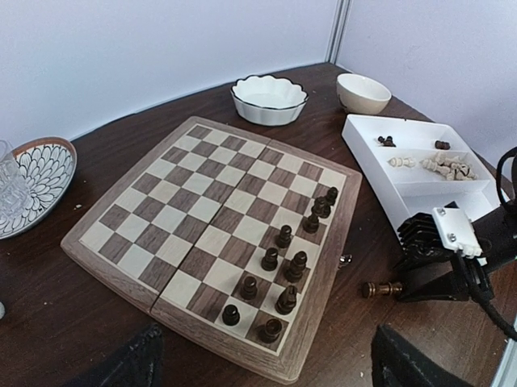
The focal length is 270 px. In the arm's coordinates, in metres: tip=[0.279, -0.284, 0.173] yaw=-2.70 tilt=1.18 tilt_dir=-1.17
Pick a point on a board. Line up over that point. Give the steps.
Board: at (189, 222)
Going straight down, the gripper lands at: (252, 379)
Offset right in the picture ~ -0.075 m
Offset up in the picture ~ 0.154 m
Picture right, in the arm's axes = (cos(yaw), sin(yaw)) = (cos(-2.70), sin(-2.70)) = (-0.904, -0.427)
Picture up, in the arm's axes = (-sin(yaw), cos(yaw)) = (0.427, -0.904)
Move = offset right * picture right + offset up * picture up = -0.075 * (-0.904, -0.427) + 0.154 * (0.427, -0.904) = (0.134, -0.107) m
Target = tip + move = (0.279, -0.284) + (0.134, -0.107) = (0.413, -0.391) m
Distance to move = sqrt(0.134**2 + (-0.107)**2) = 0.171 m
Lined up to begin with (within 0.02 m)? 0.171 >= 0.02, so no
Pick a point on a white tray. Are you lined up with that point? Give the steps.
White tray: at (406, 191)
Going straight down, the gripper lands at: (252, 379)
Offset right in the picture ~ 0.220 m
Offset up in the picture ~ 0.240 m
Picture right, in the arm's axes = (cos(yaw), sin(yaw)) = (cos(-2.70), sin(-2.70)) = (-0.904, -0.427)
Picture up, in the arm's axes = (-sin(yaw), cos(yaw)) = (0.427, -0.904)
Move = offset right * picture right + offset up * picture up = 0.220 * (-0.904, -0.427) + 0.240 * (0.427, -0.904) = (-0.096, -0.311) m
Target = tip + move = (0.279, -0.284) + (-0.096, -0.311) = (0.183, -0.595) m
Distance to move = sqrt((-0.096)**2 + (-0.311)**2) = 0.325 m
Lined up (within 0.02 m)? 0.325 >= 0.02, so no
